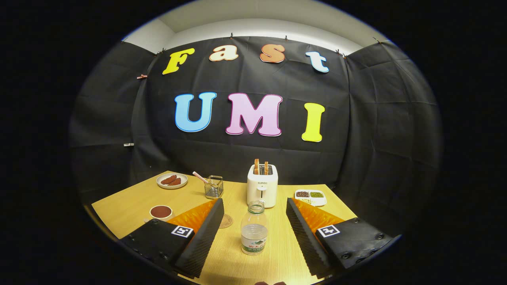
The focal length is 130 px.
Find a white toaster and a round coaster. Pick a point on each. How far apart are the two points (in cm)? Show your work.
White toaster: pixel (263, 183), depth: about 47.4 cm
Round coaster: pixel (226, 223), depth: about 36.5 cm
Difference across the image: about 19.1 cm
Depth difference = 47.4 - 36.5 = 10.9 cm
Straight-line distance = sqrt(difference across the image^2 + depth difference^2) = sqrt(19.1^2 + 10.9^2) = 22.0 cm
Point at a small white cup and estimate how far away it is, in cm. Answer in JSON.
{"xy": [159, 212], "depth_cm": 27.1}
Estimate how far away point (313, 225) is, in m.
0.08
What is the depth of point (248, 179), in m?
0.49
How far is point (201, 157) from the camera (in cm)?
83.8
